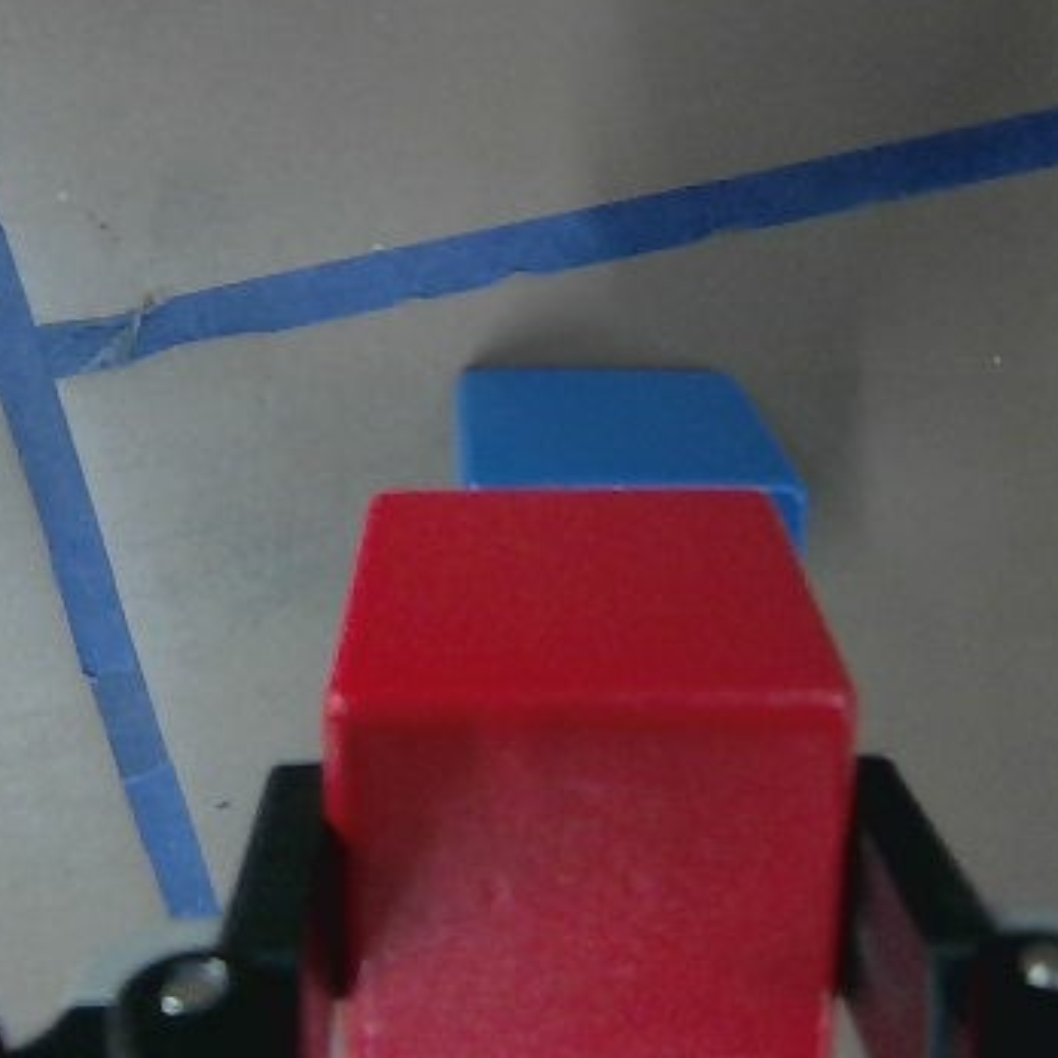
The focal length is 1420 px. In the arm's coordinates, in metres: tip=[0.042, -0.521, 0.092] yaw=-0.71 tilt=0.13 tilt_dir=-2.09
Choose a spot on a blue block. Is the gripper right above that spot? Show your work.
Blue block: at (538, 425)
Spot straight below the gripper: (577, 836)
Error right in the picture ≈ 0.001 m
Error up in the picture ≈ 0.027 m
Picture right, in the arm's axes = (cos(yaw), sin(yaw)) = (cos(-0.71), sin(-0.71)) = (0.758, -0.652)
Picture up, in the arm's axes = (-sin(yaw), cos(yaw)) = (0.652, 0.758)
Move = error right · picture right + error up · picture up = 0.001 · (0.758, -0.652) + 0.027 · (0.652, 0.758) = (0.018, 0.020) m
Target = tip + move = (0.042, -0.521) + (0.018, 0.020) = (0.060, -0.501) m
Distance to move = √(0.018² + 0.020²) = 0.027 m
Lined up (within 0.02 m)? 0.027 ≥ 0.02, so no
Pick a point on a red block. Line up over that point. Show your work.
Red block: at (593, 699)
Spot straight below the gripper: (577, 836)
Error right in the picture ≈ -0.001 m
Error up in the picture ≈ 0.030 m
Picture right, in the arm's axes = (cos(yaw), sin(yaw)) = (cos(-0.71), sin(-0.71)) = (0.758, -0.652)
Picture up, in the arm's axes = (-sin(yaw), cos(yaw)) = (0.652, 0.758)
Move = error right · picture right + error up · picture up = -0.001 · (0.758, -0.652) + 0.030 · (0.652, 0.758) = (0.019, 0.023) m
Target = tip + move = (0.042, -0.521) + (0.019, 0.023) = (0.061, -0.498) m
Distance to move = √(0.019² + 0.023²) = 0.030 m
Lined up before the move (within 0.02 m)? 0.030 ≥ 0.02, so no
